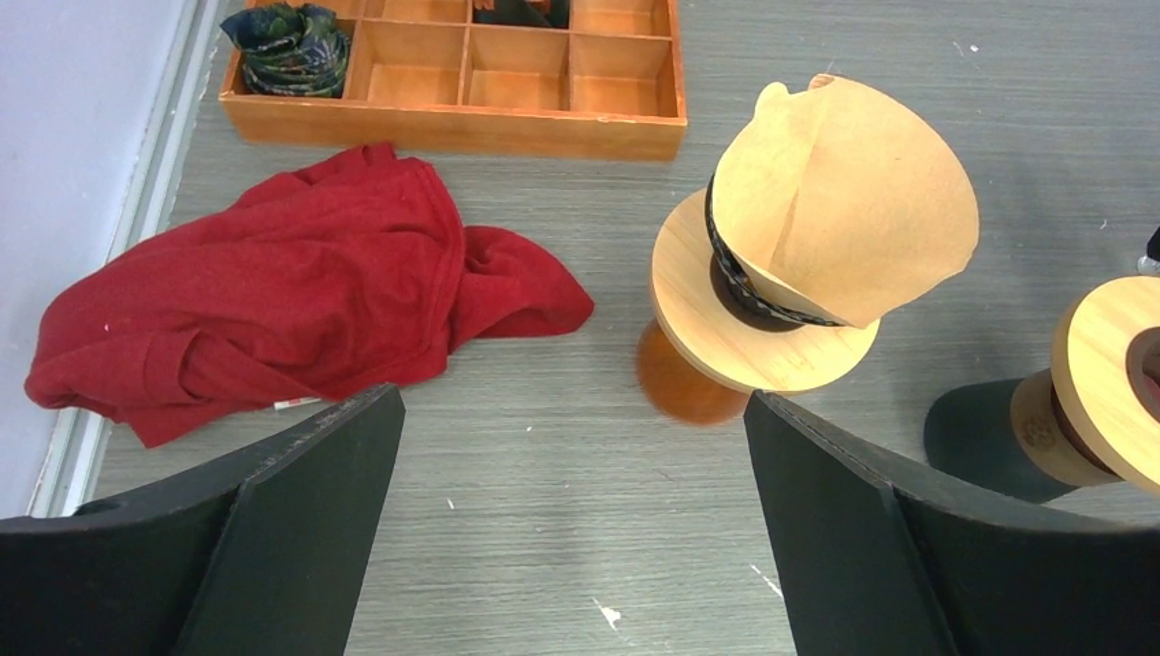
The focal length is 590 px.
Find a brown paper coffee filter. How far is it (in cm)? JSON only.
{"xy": [843, 194], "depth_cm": 27.0}
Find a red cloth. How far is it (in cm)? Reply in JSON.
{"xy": [312, 294], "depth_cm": 36.9}
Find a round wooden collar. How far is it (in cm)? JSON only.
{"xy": [1105, 342], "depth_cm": 29.9}
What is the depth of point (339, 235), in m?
0.389
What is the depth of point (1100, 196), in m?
0.522
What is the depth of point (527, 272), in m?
0.392
